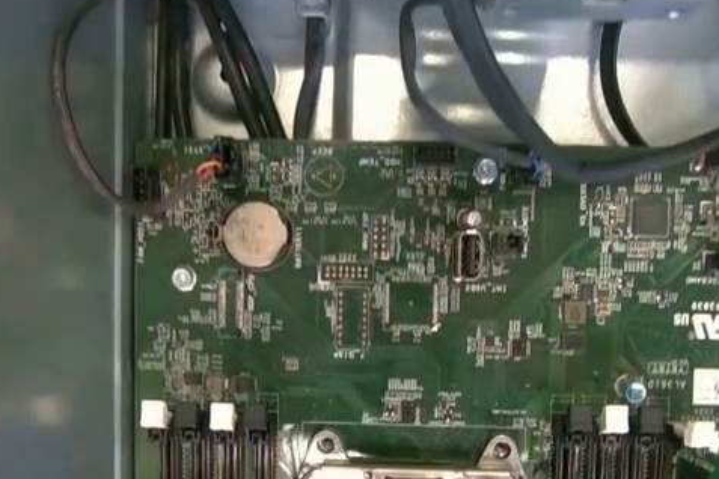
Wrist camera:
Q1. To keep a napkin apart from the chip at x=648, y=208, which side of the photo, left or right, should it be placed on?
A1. left

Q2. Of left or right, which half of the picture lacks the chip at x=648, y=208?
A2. left

